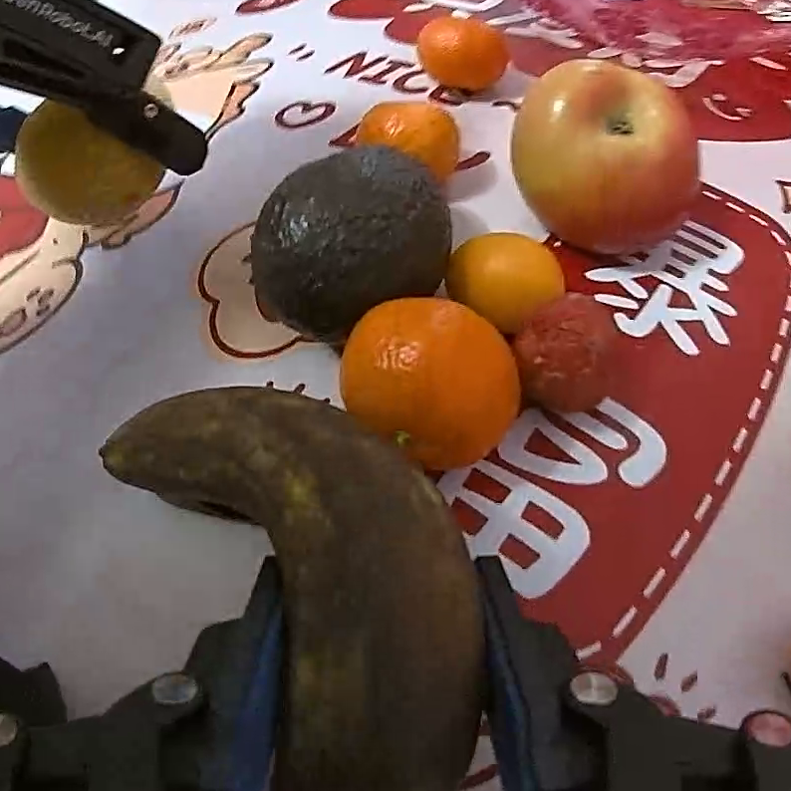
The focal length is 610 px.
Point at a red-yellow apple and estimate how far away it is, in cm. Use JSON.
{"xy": [609, 157], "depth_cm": 16.5}
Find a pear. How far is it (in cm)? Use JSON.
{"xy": [86, 167], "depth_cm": 17.6}
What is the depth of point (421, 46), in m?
0.26
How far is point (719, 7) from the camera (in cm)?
18.2
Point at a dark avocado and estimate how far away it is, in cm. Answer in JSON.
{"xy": [350, 247], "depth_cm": 15.4}
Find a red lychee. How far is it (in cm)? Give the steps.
Position in the image: (564, 352)
Edge pixels: (553, 413), (572, 293)
Size in pixels = sqrt((572 - 553)**2 + (413 - 293)**2) = 121 px
Physical size ~ 3.2 cm
Distance from the camera = focal length * physical size / size in pixels = 610 * 3.2 / 121 = 16.1 cm
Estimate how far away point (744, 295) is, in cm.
18.5
